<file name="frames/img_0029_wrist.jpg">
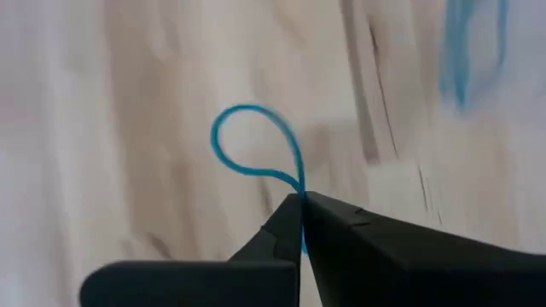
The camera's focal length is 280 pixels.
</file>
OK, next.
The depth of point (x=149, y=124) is 8 inches.
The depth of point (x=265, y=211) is 7 inches.
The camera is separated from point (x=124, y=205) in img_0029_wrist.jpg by 8 inches.
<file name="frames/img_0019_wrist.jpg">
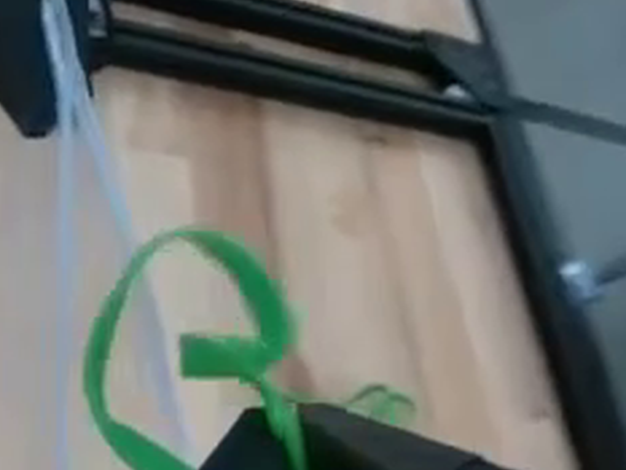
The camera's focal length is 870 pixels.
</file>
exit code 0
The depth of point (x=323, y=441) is 4 inches.
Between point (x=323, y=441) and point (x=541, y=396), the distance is 19 inches.
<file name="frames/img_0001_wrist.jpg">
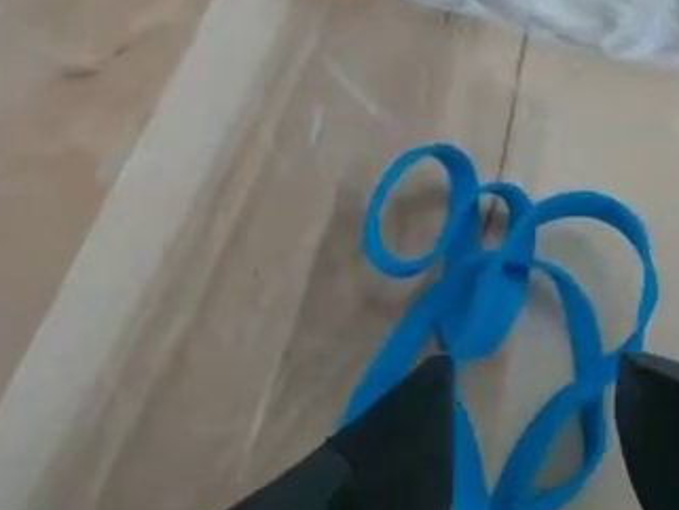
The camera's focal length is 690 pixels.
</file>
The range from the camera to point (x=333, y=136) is 6 inches.
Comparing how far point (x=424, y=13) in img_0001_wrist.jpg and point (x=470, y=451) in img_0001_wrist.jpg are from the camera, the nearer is point (x=470, y=451) in img_0001_wrist.jpg.
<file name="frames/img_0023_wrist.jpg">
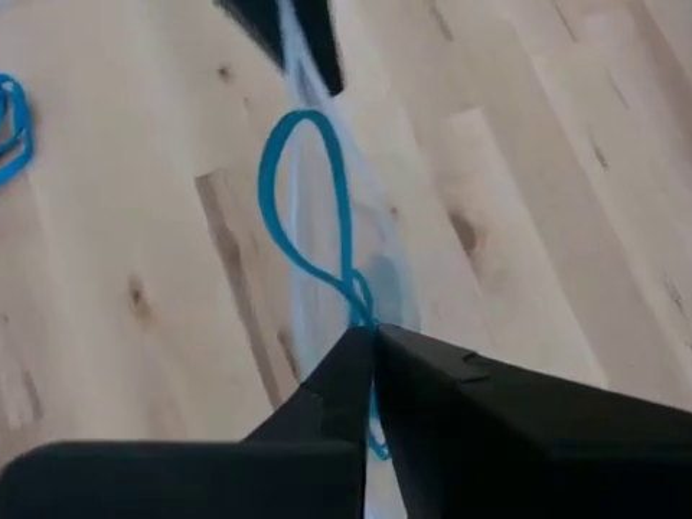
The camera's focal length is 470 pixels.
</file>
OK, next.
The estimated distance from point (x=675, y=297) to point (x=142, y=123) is 13 inches.
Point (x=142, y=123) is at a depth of 11 inches.
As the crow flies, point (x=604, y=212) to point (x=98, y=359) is 12 inches.
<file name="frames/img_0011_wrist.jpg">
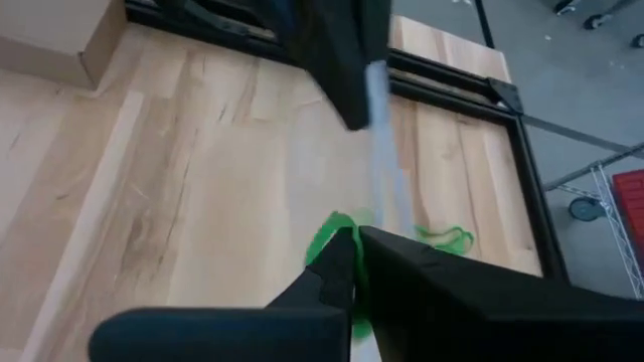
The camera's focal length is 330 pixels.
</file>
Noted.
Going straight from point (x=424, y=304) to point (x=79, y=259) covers 12 inches.
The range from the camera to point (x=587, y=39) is 101 inches.
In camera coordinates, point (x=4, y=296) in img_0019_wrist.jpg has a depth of 16 inches.
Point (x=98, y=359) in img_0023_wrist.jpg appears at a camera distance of 10 inches.
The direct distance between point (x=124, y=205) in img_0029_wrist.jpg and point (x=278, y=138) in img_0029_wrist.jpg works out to 5 inches.
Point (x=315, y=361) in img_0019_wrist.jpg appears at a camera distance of 18 inches.
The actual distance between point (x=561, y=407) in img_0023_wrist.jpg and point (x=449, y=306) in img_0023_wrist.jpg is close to 8 inches.
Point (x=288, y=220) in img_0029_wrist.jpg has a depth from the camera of 3 inches.
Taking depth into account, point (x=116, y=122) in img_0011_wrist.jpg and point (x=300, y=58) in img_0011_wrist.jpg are 11 inches apart.
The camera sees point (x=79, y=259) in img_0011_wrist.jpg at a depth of 11 inches.
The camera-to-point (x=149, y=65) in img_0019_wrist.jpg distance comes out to 20 inches.
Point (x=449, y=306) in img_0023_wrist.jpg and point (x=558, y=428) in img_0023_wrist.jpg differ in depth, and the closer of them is point (x=558, y=428) in img_0023_wrist.jpg.
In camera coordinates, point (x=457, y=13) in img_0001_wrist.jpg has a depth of 7 inches.
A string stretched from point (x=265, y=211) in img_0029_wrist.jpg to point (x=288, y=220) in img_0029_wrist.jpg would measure 4 inches.
